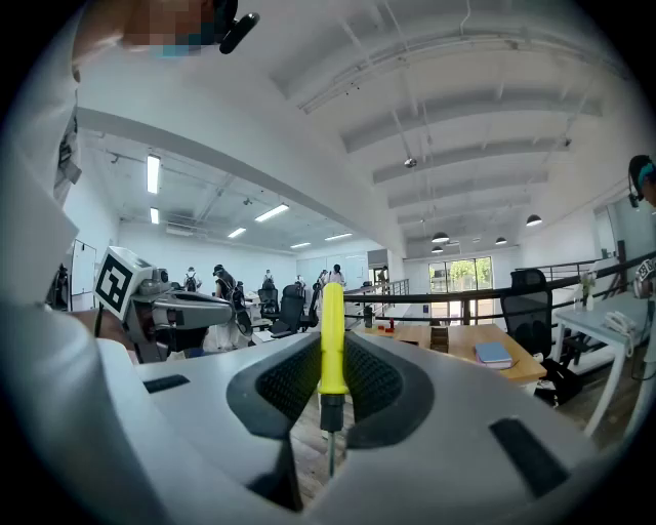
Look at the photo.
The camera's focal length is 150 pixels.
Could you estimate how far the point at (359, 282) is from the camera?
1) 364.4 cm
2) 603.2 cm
2
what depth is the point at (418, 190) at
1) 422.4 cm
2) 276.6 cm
1
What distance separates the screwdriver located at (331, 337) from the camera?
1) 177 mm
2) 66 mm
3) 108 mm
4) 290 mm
3
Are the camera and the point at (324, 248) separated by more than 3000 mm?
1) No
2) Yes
2
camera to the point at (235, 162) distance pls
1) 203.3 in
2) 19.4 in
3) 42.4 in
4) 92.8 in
3
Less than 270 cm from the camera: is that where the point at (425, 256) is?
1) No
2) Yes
1
